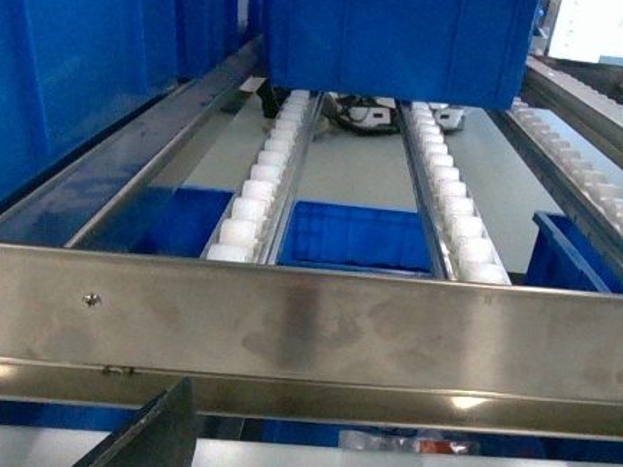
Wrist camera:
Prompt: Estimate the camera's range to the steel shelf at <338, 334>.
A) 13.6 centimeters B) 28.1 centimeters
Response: B)

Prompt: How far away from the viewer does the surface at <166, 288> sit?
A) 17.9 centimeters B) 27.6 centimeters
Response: B)

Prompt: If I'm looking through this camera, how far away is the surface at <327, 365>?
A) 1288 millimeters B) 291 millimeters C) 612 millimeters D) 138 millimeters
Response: B)

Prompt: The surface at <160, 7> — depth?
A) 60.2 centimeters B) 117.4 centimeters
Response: A)

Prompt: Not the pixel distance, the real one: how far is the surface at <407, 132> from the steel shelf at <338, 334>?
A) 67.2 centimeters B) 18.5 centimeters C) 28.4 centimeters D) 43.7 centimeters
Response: D)

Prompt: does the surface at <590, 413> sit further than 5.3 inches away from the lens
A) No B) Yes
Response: B)

